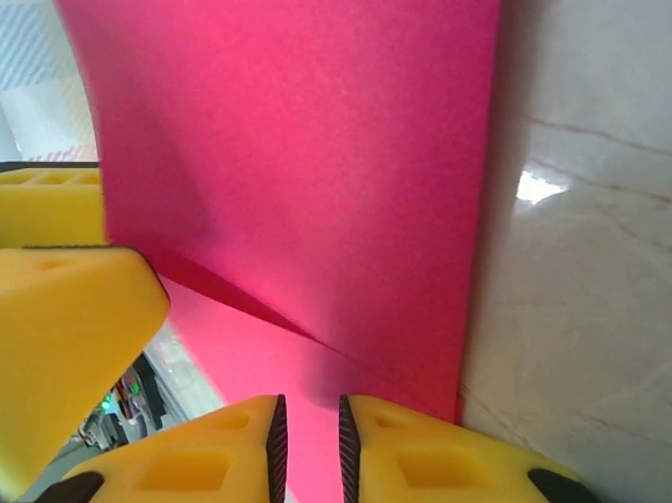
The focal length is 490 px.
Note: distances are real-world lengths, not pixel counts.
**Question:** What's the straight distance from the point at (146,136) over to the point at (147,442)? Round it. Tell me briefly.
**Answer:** Estimated: 6 cm.

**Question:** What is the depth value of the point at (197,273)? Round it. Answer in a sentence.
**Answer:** That's 12 cm.

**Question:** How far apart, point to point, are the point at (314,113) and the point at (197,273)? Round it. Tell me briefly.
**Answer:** Straight line: 6 cm.

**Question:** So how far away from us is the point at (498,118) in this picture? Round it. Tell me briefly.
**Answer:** About 5 cm.

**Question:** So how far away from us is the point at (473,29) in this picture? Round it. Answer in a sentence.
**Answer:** It's 5 cm away.

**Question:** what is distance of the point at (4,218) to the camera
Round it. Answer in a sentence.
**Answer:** The point at (4,218) sits about 12 cm away.

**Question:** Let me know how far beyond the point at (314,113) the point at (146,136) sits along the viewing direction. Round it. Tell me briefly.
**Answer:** Just about 4 cm.

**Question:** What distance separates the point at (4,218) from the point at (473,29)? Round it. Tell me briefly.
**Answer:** 12 cm or so.

